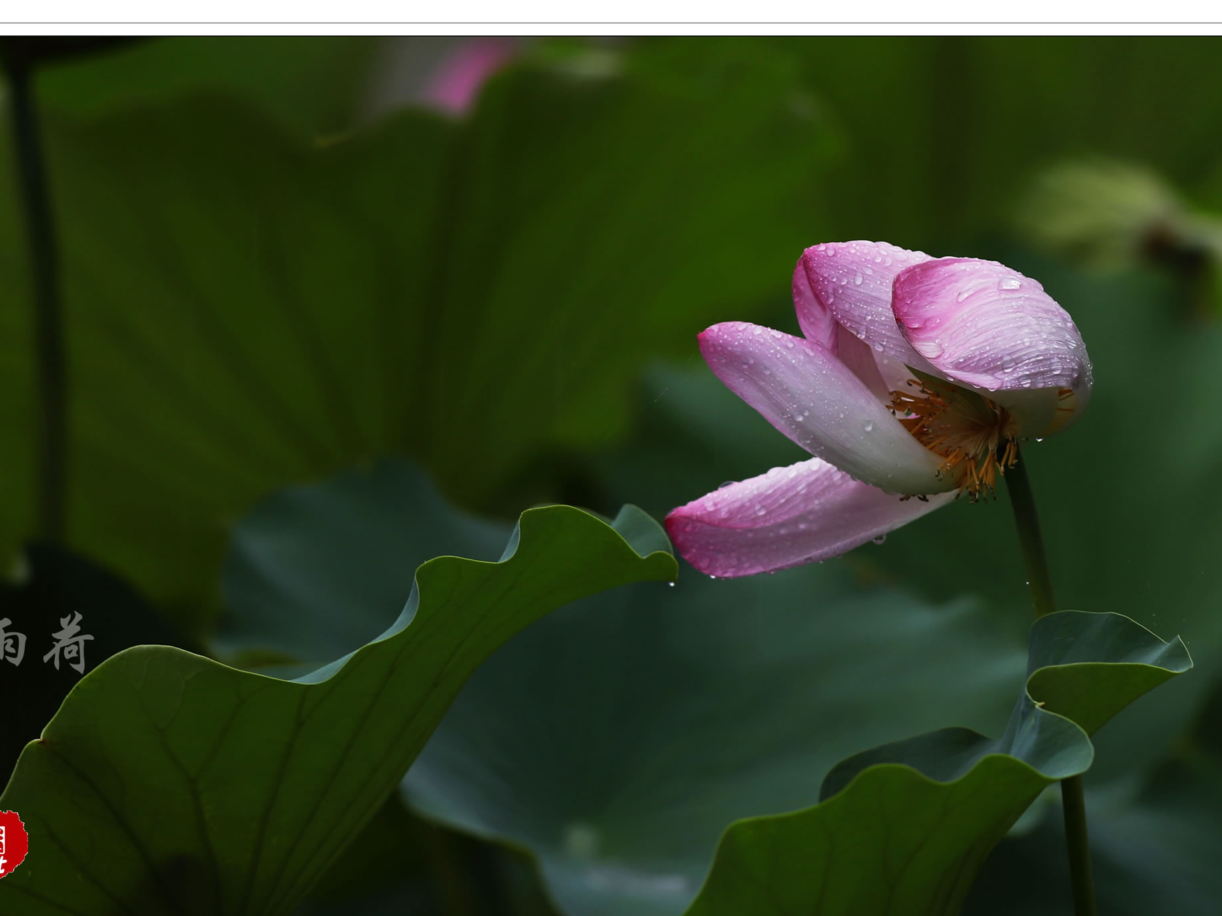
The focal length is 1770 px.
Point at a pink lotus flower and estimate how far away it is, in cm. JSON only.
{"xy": [883, 402], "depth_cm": 60.3}
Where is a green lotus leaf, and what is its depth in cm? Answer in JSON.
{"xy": [247, 755], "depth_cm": 62.3}
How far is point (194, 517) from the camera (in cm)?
93.4
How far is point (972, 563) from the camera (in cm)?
85.4
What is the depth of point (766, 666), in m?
0.788
